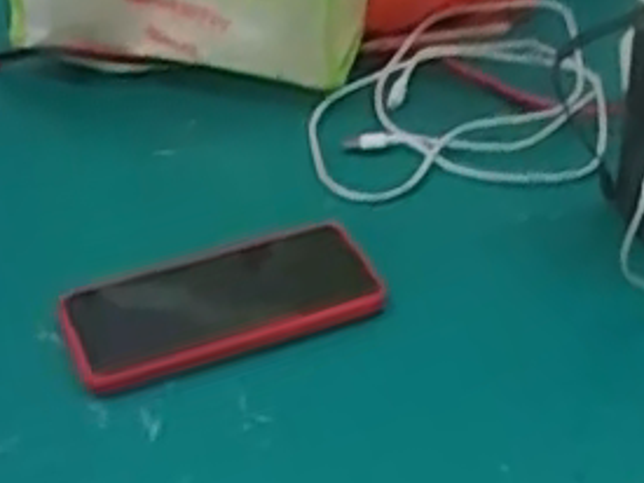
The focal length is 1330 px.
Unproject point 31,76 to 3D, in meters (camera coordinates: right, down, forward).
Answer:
(-0.209, -0.120, 0.984)

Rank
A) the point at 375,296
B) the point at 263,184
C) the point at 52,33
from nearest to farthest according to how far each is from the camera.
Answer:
the point at 375,296 < the point at 263,184 < the point at 52,33

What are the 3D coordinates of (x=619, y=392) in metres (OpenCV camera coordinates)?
(0.153, 0.078, 0.677)

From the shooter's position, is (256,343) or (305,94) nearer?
(256,343)

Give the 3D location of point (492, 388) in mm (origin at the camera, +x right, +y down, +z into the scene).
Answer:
(89, 77, 693)

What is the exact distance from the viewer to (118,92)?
0.953 m

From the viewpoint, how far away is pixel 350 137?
878 mm

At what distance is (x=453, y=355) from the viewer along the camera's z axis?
0.708 m

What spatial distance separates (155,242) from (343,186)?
0.123m

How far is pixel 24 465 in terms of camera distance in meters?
0.670

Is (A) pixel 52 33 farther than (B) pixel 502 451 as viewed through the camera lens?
Yes

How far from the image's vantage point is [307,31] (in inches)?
34.88

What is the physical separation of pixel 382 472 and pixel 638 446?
12.7cm

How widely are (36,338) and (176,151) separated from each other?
0.210 m

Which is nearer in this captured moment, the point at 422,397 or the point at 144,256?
the point at 422,397

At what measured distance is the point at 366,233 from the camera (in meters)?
0.810

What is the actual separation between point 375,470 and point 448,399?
0.058 metres

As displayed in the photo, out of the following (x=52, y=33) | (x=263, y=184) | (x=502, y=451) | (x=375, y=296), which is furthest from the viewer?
(x=52, y=33)

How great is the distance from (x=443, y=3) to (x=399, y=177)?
173 millimetres

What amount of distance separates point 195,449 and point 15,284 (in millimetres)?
206

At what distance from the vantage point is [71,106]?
3.135 ft

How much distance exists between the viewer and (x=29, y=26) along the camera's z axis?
0.981 meters

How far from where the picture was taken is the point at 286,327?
72.9 centimetres
